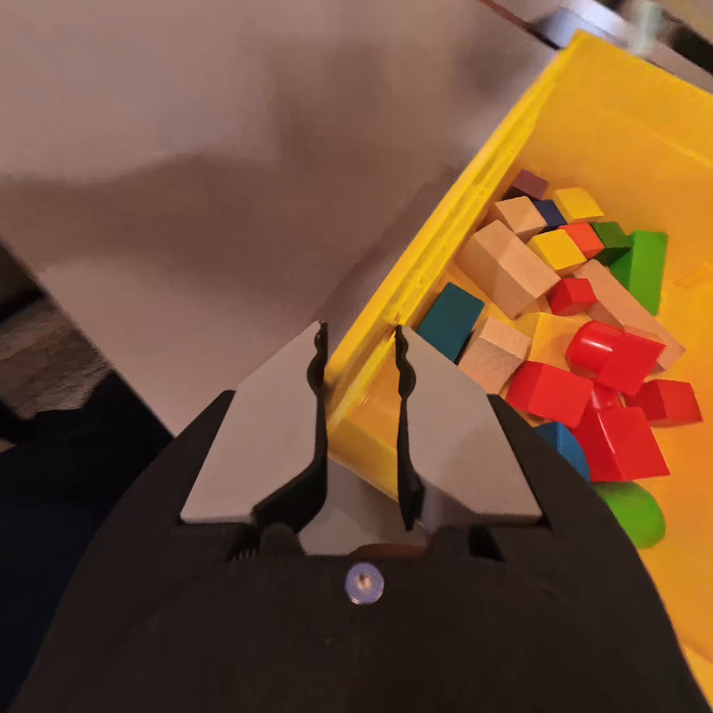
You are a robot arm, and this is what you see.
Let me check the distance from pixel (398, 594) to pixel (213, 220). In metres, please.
~0.256 m
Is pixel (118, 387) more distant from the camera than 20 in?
Nope
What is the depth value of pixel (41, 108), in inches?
~10.0 in
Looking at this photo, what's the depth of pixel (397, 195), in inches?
~10.7 in
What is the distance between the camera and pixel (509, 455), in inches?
~2.9 in
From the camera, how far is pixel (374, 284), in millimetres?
~236 mm
